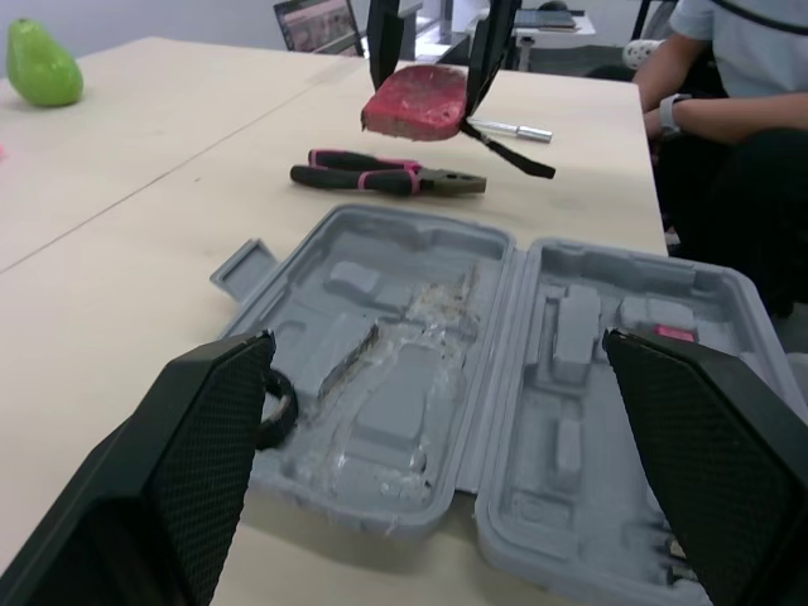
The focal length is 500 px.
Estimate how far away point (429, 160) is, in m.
0.445
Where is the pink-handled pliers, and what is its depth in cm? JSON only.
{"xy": [380, 176], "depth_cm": 38.4}
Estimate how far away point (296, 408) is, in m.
0.207
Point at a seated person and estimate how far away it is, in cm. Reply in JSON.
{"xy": [734, 112], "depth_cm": 79.1}
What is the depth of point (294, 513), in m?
0.181
